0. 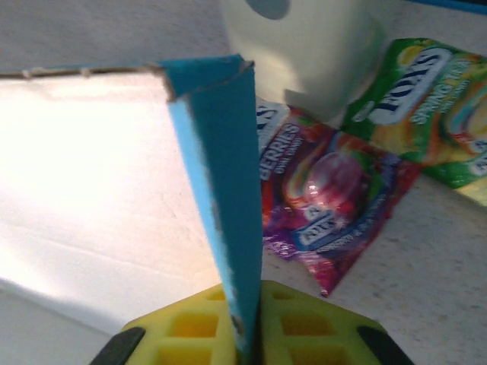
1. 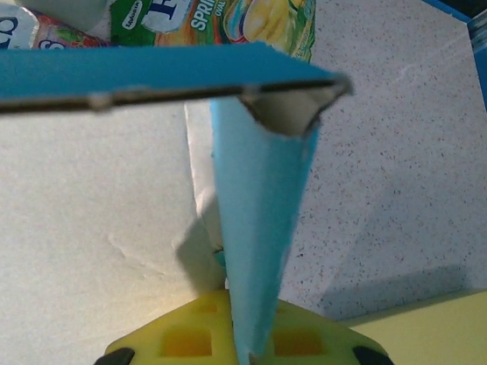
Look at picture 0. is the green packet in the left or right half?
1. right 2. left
1

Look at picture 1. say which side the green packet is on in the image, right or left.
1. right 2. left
2

